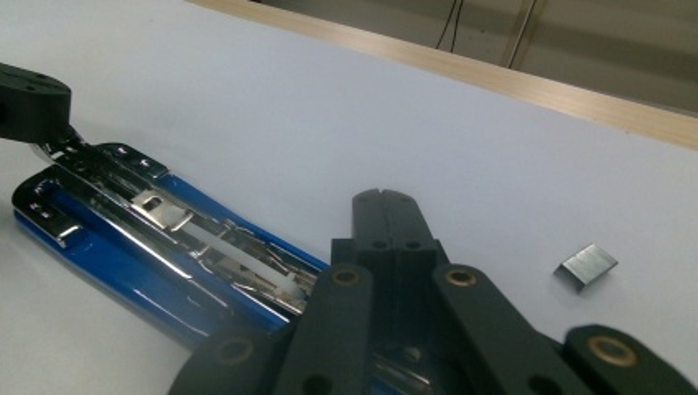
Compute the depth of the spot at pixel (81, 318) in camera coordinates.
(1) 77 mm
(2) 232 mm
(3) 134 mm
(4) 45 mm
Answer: (3) 134 mm
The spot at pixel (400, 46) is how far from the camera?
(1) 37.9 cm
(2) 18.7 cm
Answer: (1) 37.9 cm
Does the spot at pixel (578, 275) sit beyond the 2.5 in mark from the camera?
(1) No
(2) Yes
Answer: (2) Yes
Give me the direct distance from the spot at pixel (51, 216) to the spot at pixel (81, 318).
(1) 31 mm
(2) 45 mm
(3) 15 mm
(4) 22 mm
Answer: (2) 45 mm
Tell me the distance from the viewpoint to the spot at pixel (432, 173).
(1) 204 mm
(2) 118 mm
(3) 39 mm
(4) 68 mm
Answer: (1) 204 mm
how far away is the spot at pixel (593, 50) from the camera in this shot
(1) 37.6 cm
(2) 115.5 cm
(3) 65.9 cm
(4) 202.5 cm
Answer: (2) 115.5 cm
